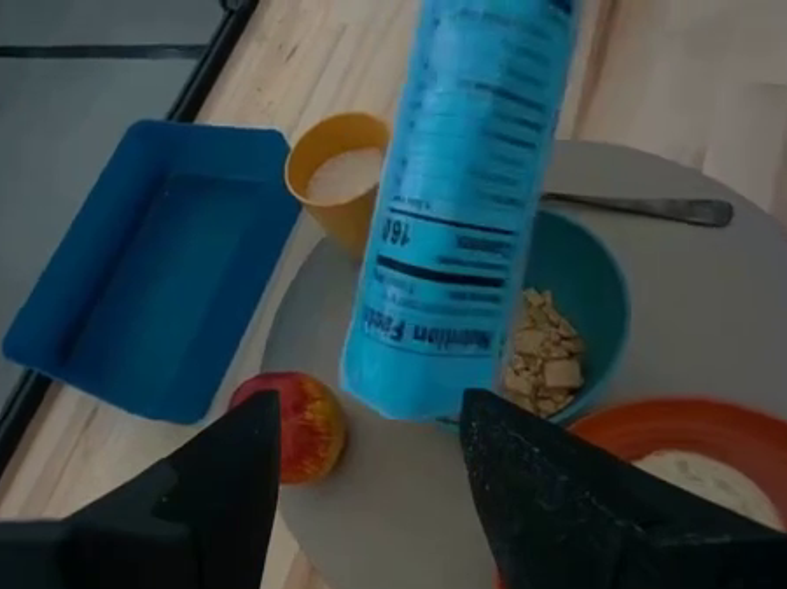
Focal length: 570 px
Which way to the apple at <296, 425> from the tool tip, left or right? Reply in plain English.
To bring the tool in line with the apple at <296, 425>, nudge it left.
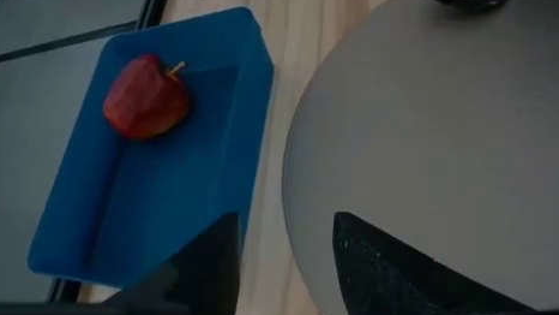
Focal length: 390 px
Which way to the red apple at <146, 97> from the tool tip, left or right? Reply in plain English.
To bring the tool in line with the red apple at <146, 97>, nudge it left.
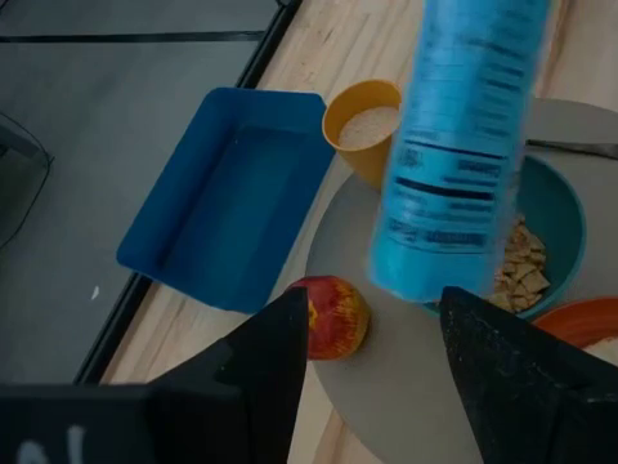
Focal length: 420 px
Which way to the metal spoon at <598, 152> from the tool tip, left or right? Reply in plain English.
To bring the tool in line with the metal spoon at <598, 152>, nudge it right.
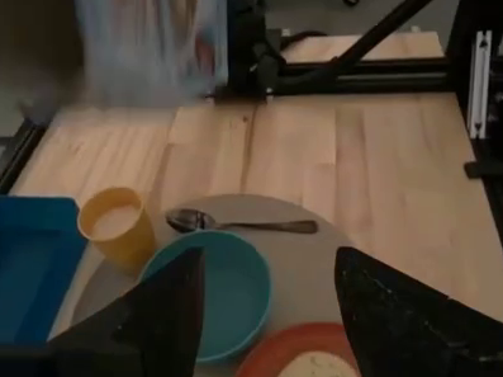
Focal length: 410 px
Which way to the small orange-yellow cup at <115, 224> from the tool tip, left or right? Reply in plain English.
To bring the tool in line with the small orange-yellow cup at <115, 224>, nudge it left.
